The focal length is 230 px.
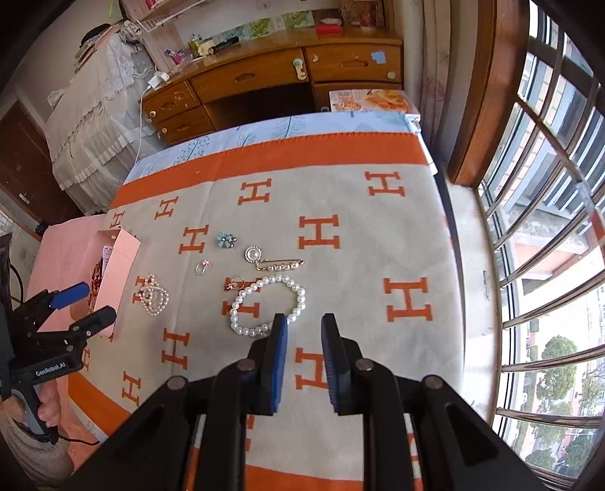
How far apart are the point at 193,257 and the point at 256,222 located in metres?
0.099

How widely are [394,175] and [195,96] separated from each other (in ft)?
3.169

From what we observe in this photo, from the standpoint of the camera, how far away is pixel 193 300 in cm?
25.6

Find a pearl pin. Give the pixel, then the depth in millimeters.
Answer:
(280, 265), 249 millimeters

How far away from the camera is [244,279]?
25.4 cm

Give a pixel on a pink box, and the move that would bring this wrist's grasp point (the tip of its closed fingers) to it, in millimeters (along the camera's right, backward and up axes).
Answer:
(115, 264), offset (-297, -147, 29)

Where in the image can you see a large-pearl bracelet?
(265,306)

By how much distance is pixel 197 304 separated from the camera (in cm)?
25.3

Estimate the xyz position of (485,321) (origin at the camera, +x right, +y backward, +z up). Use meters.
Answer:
(0.494, -0.469, -0.166)

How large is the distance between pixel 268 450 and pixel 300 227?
0.248 metres

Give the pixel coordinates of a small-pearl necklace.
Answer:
[153,297]

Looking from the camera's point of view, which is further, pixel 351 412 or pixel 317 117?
pixel 317 117

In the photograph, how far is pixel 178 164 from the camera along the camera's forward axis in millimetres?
396

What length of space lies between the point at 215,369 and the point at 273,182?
0.249 m

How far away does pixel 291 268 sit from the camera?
0.248 meters

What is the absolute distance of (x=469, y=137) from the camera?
0.475 m

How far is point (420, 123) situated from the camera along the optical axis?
0.700 m

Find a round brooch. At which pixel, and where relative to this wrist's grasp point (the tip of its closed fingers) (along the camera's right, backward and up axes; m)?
(252, 254), offset (-0.060, -0.136, 0.043)

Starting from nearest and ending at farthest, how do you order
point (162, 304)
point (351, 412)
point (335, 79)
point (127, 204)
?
point (351, 412), point (162, 304), point (127, 204), point (335, 79)

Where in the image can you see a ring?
(201, 267)

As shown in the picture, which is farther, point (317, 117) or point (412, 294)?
point (317, 117)

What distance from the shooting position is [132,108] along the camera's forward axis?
769 millimetres

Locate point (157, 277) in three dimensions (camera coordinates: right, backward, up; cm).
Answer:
(-21.1, -28.5, -2.4)
